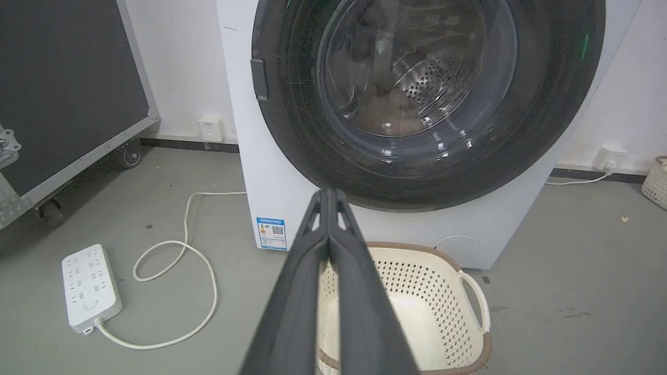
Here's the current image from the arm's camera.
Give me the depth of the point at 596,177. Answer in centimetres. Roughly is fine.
104 centimetres
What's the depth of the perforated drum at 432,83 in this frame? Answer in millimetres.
448 millimetres
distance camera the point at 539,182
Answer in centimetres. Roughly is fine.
49 centimetres
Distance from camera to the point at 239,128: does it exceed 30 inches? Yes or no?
No
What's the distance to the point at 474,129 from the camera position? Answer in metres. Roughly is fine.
0.45 metres
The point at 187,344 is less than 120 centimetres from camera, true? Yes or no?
Yes
